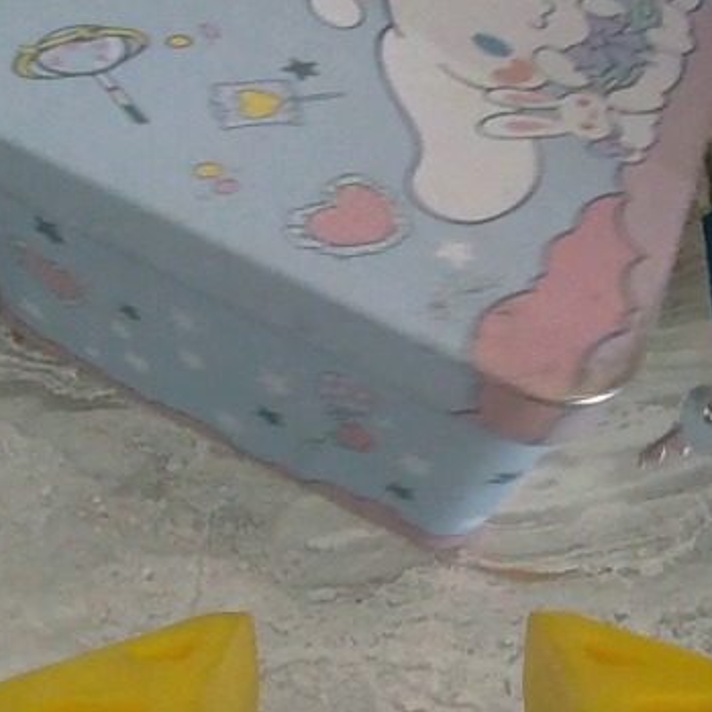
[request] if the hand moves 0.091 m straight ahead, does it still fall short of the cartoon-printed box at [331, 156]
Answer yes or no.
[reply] No.
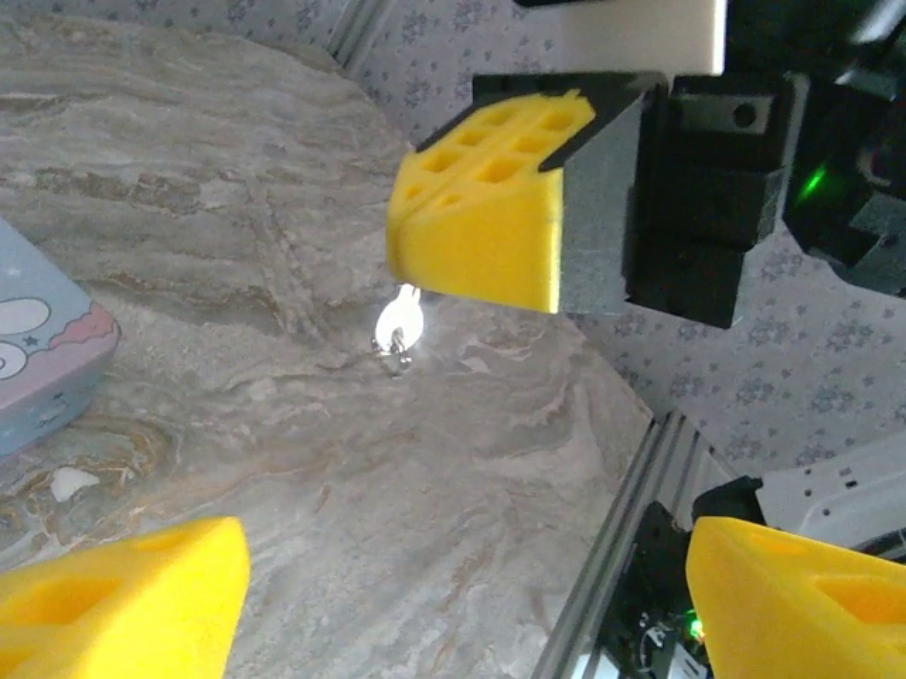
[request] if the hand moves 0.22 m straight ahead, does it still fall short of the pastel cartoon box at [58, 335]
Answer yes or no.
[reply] No.
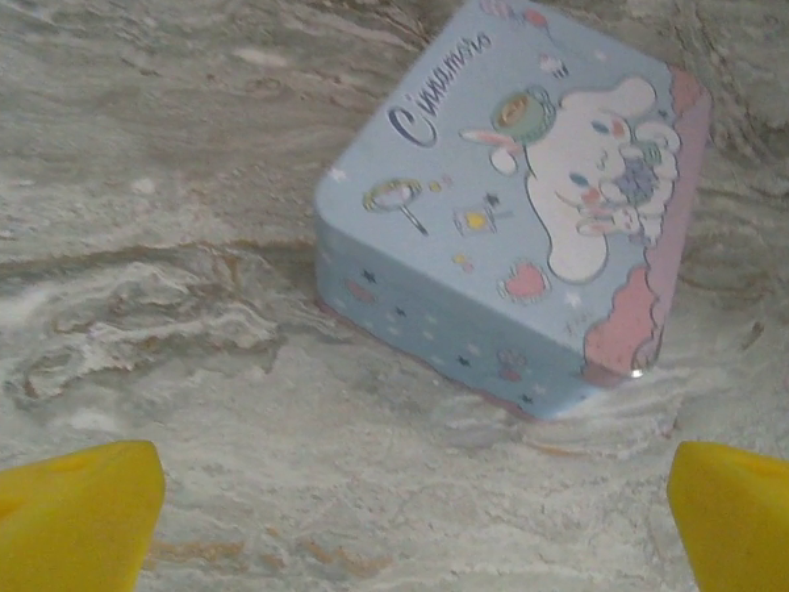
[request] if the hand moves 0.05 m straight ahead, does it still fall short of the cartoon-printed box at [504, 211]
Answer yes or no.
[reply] Yes.
